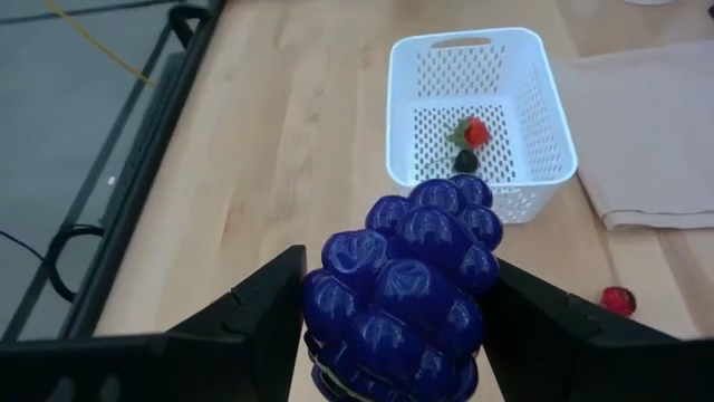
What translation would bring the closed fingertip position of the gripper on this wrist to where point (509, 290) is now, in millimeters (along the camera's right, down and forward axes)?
(24, 0, -28)

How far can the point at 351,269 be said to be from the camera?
0.08 m

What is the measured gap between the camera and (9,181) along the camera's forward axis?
5.266 ft

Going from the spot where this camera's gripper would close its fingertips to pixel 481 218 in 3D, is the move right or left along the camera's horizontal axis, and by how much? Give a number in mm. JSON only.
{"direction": "right", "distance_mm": 19}

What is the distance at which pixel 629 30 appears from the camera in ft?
1.47

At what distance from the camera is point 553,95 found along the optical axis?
307 mm

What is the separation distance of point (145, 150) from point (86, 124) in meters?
1.69

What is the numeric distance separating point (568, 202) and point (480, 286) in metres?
0.31

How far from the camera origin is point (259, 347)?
0.06m

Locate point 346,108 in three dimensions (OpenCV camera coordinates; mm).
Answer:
(-17, -119, 452)

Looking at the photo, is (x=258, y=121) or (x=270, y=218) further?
(x=258, y=121)

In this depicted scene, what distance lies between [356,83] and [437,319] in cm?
43.9

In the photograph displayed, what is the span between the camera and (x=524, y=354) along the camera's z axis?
2.98 inches

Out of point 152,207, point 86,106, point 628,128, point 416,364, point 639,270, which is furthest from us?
point 86,106

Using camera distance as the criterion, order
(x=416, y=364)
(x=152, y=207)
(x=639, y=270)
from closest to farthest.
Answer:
(x=416, y=364)
(x=639, y=270)
(x=152, y=207)

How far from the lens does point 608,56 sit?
42.6cm

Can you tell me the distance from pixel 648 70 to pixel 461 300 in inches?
18.93

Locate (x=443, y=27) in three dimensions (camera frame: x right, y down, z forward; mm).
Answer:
(118, -249, 506)

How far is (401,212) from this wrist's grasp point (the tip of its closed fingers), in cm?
2.7

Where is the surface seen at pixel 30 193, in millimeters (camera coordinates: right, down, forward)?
(-1426, -46, 1548)

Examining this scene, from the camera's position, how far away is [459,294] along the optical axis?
0.260 feet

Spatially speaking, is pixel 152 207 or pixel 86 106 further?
pixel 86 106

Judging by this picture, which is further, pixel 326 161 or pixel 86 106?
pixel 86 106

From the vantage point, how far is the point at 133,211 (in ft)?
1.34

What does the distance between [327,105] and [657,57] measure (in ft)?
1.28

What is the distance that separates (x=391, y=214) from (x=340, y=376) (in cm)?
3.9

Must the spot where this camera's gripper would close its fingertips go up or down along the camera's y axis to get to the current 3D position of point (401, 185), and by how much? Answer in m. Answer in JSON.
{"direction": "up", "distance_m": 0.034}
